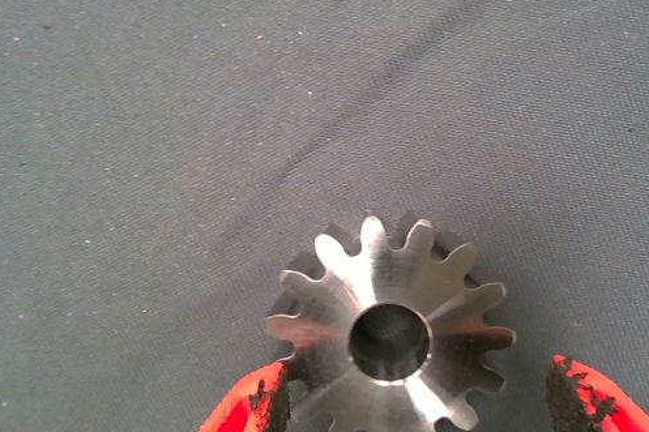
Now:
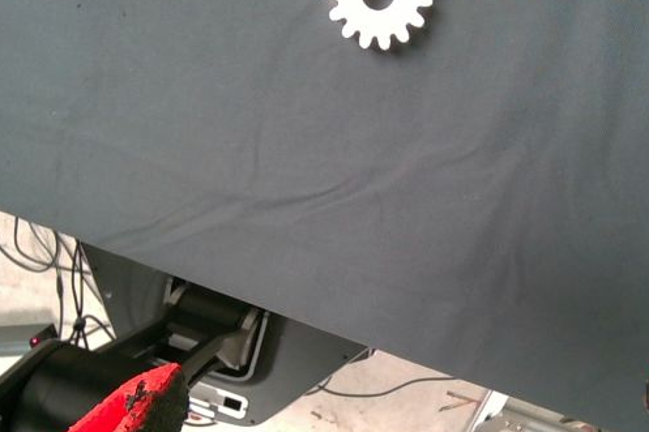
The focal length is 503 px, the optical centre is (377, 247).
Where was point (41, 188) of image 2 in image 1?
out of view
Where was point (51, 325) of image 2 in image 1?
out of view
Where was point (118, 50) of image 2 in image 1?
out of view
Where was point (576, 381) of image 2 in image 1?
out of view
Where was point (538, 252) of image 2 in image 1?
out of view
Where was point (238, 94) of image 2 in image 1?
[42, 424]
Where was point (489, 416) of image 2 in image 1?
out of view
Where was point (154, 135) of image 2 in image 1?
out of view
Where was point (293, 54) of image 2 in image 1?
[181, 368]
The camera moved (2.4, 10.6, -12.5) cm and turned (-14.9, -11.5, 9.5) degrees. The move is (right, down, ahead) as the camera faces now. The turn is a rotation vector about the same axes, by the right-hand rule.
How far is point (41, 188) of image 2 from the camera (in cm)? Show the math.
Same point in image 1: out of view, so can't triangulate
Estimated depth: about 29.9 cm
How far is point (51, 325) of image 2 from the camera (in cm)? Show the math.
Same point in image 1: out of view, so can't triangulate
Estimated depth: about 125.0 cm
